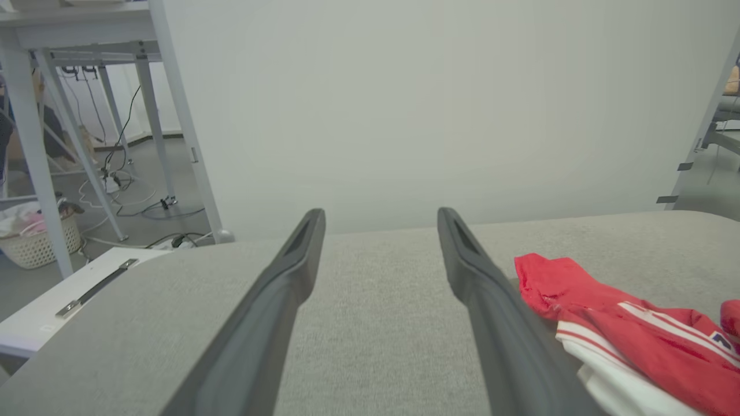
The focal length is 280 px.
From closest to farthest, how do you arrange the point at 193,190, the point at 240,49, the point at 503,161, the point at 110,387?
the point at 110,387, the point at 240,49, the point at 503,161, the point at 193,190

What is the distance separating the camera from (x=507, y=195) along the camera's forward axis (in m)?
0.689

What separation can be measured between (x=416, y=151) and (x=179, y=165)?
6.784ft

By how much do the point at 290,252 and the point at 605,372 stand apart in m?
0.258

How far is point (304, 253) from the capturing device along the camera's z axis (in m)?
0.082

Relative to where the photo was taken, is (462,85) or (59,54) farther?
(59,54)

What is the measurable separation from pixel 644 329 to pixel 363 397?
24.1 centimetres

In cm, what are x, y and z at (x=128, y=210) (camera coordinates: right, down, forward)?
(-123.1, 6.2, 140.1)

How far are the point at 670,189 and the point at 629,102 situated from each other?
0.301 m

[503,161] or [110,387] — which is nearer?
[110,387]

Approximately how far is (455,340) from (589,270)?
0.215m

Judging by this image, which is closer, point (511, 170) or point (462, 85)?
point (462, 85)

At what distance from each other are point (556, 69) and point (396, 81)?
330 mm

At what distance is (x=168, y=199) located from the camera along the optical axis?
1447mm

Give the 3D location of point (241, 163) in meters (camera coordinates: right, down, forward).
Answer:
(-0.287, -0.079, 0.633)

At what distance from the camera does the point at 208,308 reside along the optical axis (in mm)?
314

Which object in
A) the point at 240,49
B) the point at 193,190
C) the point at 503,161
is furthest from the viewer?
the point at 193,190

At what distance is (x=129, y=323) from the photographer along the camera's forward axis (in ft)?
0.995

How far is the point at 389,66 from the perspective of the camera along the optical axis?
554mm

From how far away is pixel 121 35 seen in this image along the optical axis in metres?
0.581

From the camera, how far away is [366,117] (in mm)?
596

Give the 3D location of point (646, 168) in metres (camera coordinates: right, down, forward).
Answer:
(0.687, -0.073, 0.673)

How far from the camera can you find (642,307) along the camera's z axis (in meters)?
0.239
